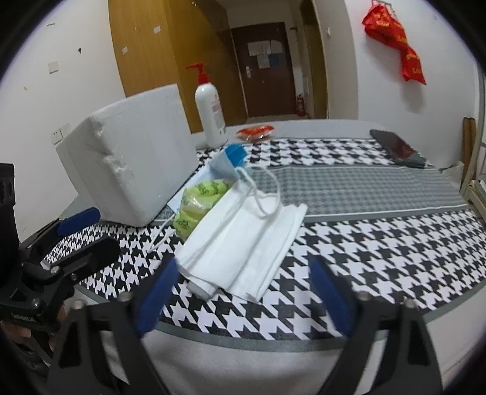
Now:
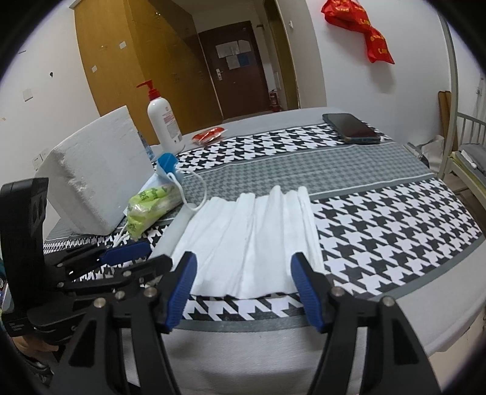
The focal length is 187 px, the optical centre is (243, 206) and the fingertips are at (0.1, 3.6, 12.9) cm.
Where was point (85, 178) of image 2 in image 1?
[125, 157]
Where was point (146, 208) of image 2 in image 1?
[207, 204]
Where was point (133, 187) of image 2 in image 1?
[178, 176]
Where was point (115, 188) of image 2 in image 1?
[158, 174]
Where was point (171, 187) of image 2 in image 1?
[231, 183]
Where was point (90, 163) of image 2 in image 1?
[133, 141]
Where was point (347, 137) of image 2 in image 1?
[399, 158]
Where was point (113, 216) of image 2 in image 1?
[152, 206]
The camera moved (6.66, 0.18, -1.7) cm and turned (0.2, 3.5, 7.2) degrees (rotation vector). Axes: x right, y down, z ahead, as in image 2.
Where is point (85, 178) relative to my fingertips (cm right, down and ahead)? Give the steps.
In image 1: (125, 157)
Lens distortion: too large to triangulate
Depth by eye ≈ 18.7 cm
Right of the camera ≈ -21.9 cm
Down from the camera ≈ -4.0 cm
Offset = (right, down, depth) − fingertips = (-21.9, -4.0, 18.7) − (0.1, 3.6, 12.9) = (-22.0, -7.6, 5.8) cm
Between the fingers? no
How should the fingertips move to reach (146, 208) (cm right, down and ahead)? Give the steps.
In image 1: (207, 204)
Lens distortion: too large to triangulate
Depth by eye ≈ 19.8 cm
Right of the camera ≈ -11.3 cm
Down from the camera ≈ 0.2 cm
Offset = (right, down, depth) − fingertips = (-11.3, 0.2, 19.8) − (0.1, 3.6, 12.9) = (-11.4, -3.4, 6.9) cm
Between the fingers? no
